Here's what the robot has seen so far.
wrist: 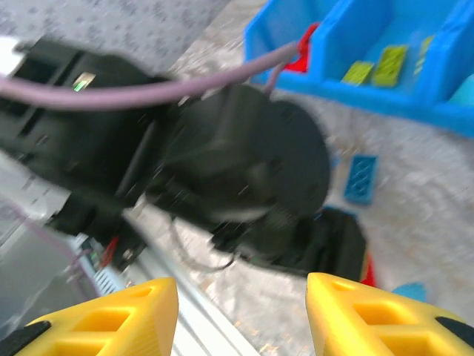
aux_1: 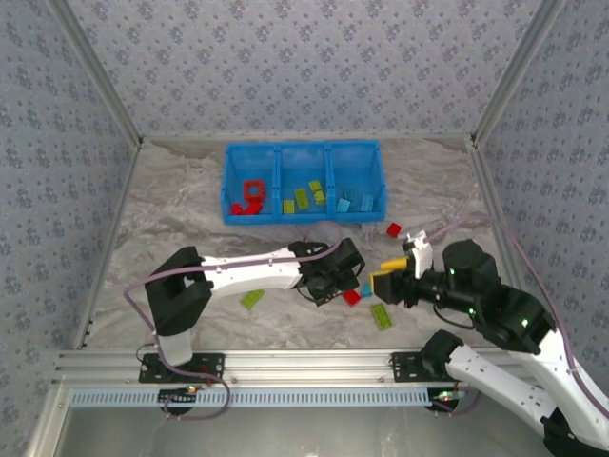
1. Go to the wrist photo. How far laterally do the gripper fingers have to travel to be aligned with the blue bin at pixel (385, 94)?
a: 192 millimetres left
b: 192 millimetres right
b
